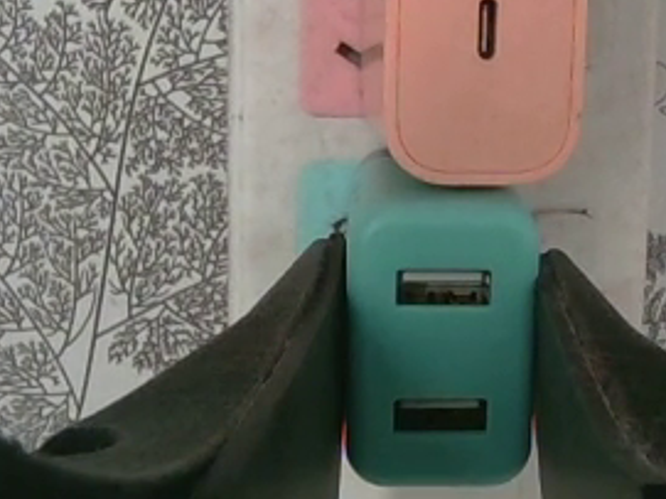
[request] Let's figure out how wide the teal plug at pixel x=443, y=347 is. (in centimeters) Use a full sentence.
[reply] To fit around the teal plug at pixel x=443, y=347, the fingers should spread 2.0 cm.
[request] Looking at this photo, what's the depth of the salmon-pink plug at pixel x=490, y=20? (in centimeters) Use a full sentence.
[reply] The range from the camera to the salmon-pink plug at pixel x=490, y=20 is 12.9 cm.
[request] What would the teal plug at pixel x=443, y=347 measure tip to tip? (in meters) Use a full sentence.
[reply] Along its longest axis, the teal plug at pixel x=443, y=347 measures 0.039 m.
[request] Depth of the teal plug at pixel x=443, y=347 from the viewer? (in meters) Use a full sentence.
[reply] The teal plug at pixel x=443, y=347 appears at a camera distance of 0.125 m.
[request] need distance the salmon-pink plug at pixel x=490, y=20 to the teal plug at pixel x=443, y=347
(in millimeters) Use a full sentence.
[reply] Measured in 3D, the distance from the salmon-pink plug at pixel x=490, y=20 to the teal plug at pixel x=443, y=347 is 43 mm.
